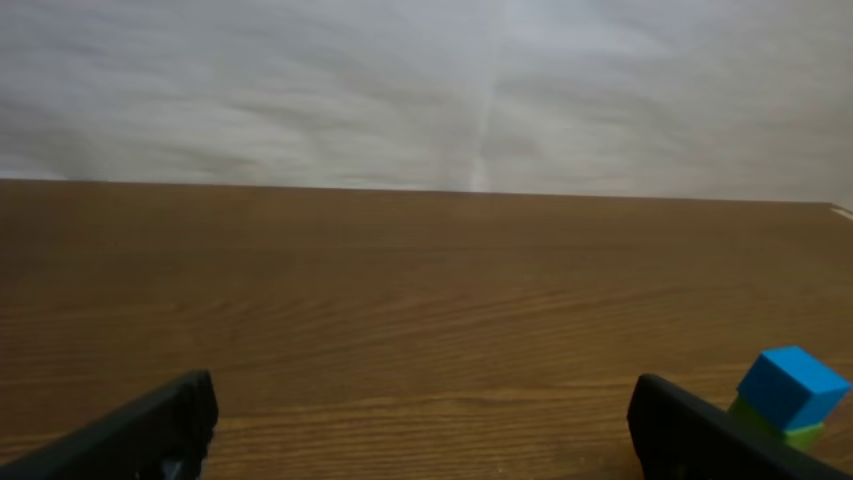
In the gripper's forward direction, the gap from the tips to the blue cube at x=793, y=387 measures 3.3 inches.
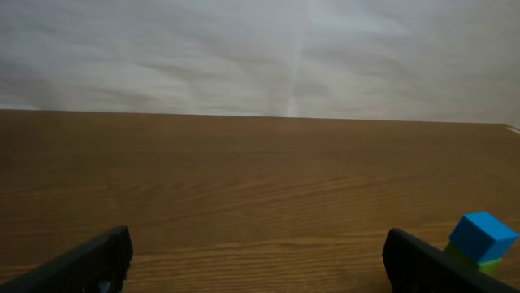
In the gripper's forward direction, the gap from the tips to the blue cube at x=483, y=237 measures 3.3 inches.
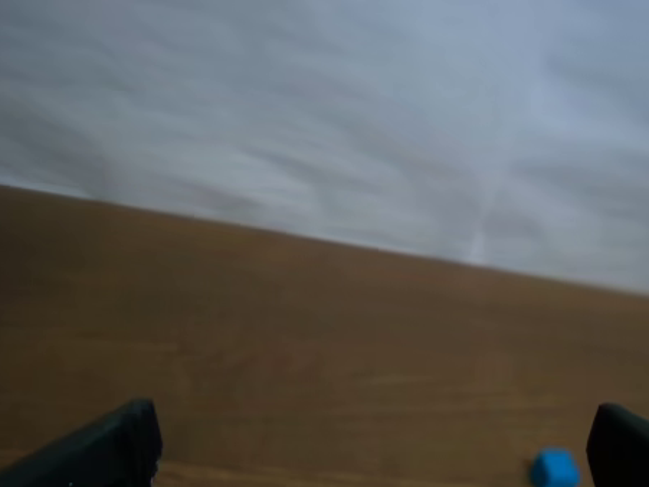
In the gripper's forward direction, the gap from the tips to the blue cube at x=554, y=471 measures 7.8 inches.
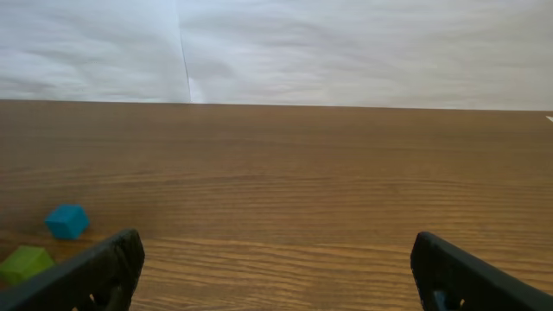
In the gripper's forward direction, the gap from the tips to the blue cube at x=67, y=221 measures 6.3 inches.
